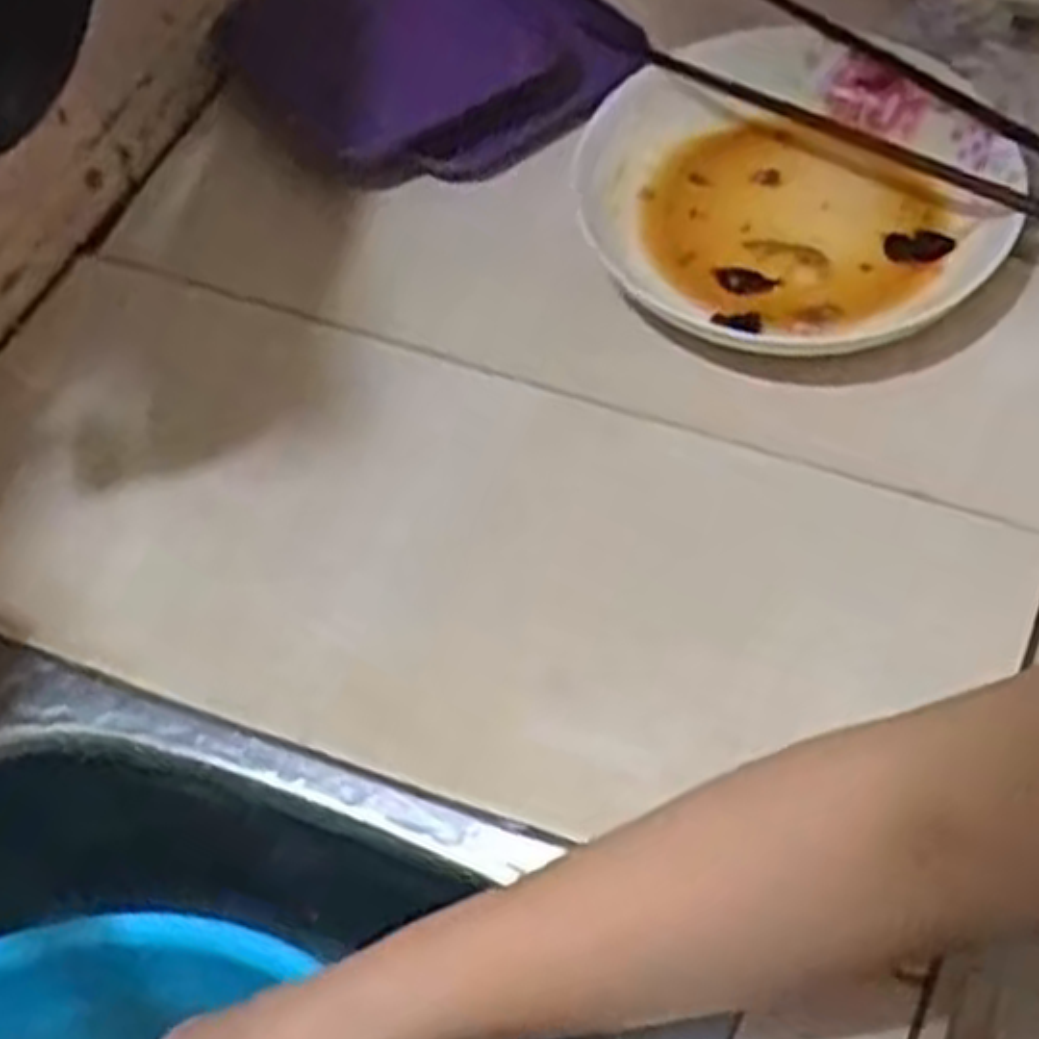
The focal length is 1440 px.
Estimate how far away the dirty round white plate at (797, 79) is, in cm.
67.3
